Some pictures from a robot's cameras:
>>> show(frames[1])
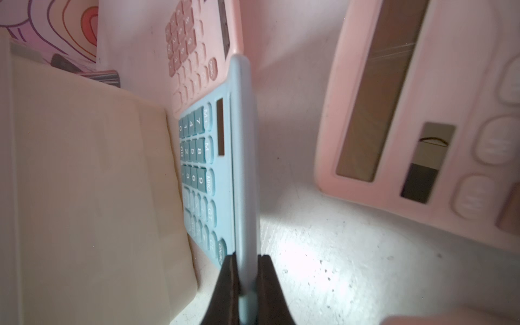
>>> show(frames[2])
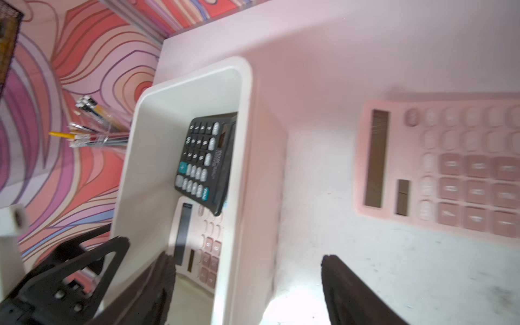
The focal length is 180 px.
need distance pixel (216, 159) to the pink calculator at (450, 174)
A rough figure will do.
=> 10 inches
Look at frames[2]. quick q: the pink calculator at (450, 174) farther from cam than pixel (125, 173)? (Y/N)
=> N
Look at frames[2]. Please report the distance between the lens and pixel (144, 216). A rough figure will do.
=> 10 inches
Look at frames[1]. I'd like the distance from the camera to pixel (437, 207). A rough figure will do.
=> 3 inches
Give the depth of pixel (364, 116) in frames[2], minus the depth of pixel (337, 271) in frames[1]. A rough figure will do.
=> 3 inches
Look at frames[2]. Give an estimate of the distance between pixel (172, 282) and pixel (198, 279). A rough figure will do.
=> 8 inches
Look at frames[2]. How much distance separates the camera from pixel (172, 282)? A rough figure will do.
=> 4 inches
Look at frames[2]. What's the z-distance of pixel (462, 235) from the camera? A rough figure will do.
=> 6 inches
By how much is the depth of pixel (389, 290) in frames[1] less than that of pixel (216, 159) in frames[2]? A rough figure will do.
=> 6 inches
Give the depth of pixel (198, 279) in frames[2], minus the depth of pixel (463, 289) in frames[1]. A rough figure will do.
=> 7 inches
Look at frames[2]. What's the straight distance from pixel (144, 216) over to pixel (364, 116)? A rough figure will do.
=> 12 inches
